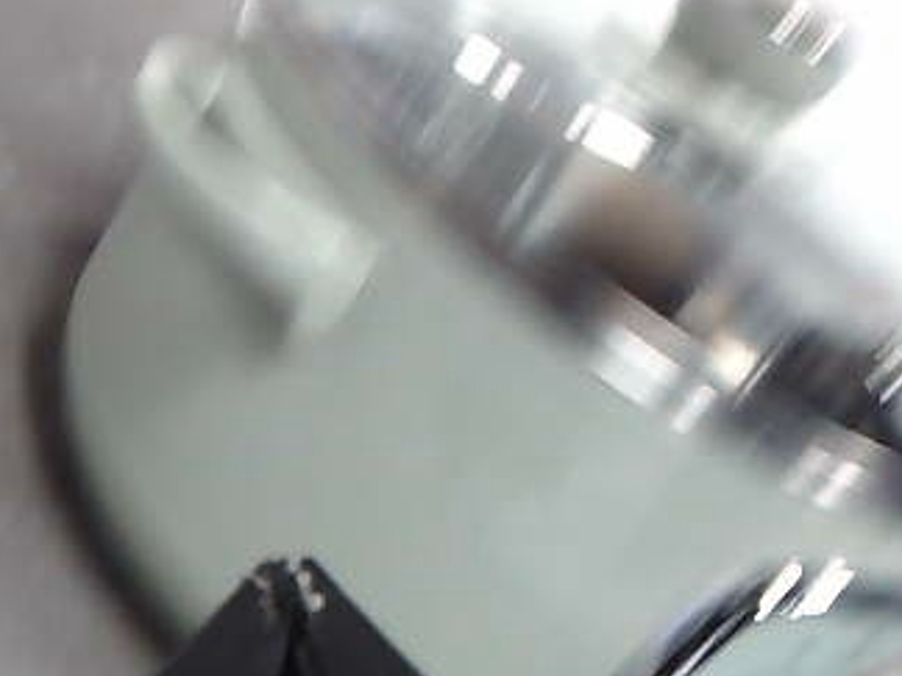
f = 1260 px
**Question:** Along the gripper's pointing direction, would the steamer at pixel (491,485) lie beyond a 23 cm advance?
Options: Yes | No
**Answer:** No

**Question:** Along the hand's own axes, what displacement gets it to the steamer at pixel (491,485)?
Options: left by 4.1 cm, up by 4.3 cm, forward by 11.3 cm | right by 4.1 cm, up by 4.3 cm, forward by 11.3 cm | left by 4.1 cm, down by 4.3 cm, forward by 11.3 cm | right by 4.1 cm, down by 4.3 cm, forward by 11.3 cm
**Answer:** right by 4.1 cm, down by 4.3 cm, forward by 11.3 cm

